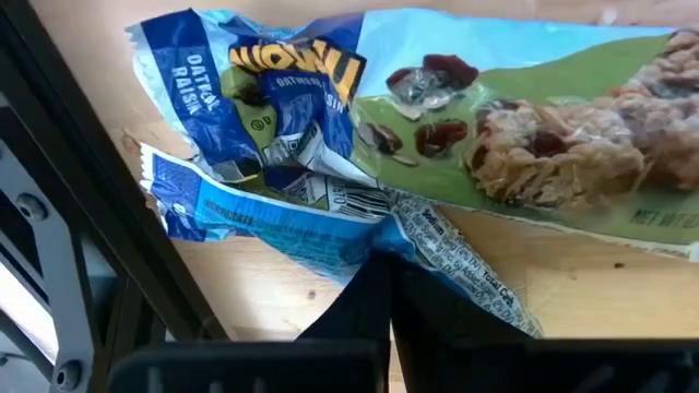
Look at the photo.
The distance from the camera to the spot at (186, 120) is 84 mm.
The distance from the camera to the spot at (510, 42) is 67 mm.
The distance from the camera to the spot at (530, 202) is 78 mm.
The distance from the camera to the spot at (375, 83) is 74 mm.
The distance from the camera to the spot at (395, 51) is 71 mm.
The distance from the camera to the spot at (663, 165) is 69 mm.
